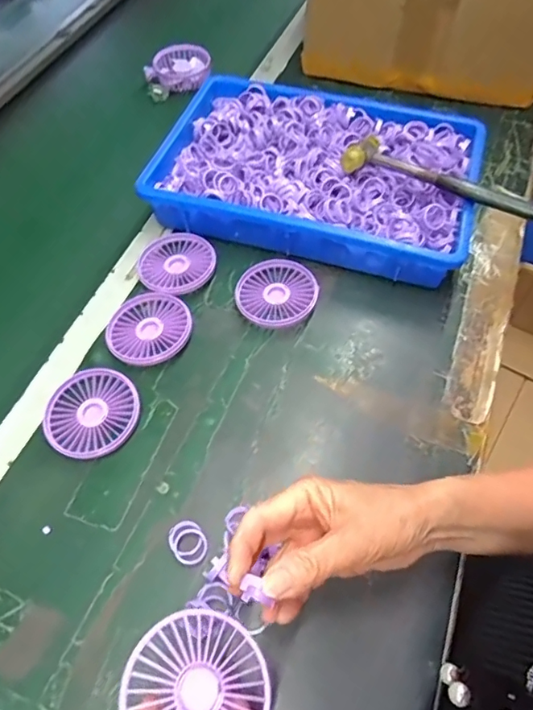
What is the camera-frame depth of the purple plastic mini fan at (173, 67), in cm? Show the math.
Opposite edges: (143, 69), (210, 68)
True size across the line of sight ≈ 10.8 cm
Apparent size = sqrt((210 - 143)^2 + (69 - 68)^2) = 67 px
Focal length ≈ 500 px
Distance = focal length * true size / apparent size = 500 * 10.8 / 67 = 80.6 cm
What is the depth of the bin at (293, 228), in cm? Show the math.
Opposite edges: (152, 156), (473, 224)
True size across the line of sight ≈ 40.0 cm
Apparent size = sqrt((473 - 152)^2 + (224 - 156)^2) = 328 px
Distance = focal length * true size / apparent size = 500 * 40.0 / 328 = 61.0 cm
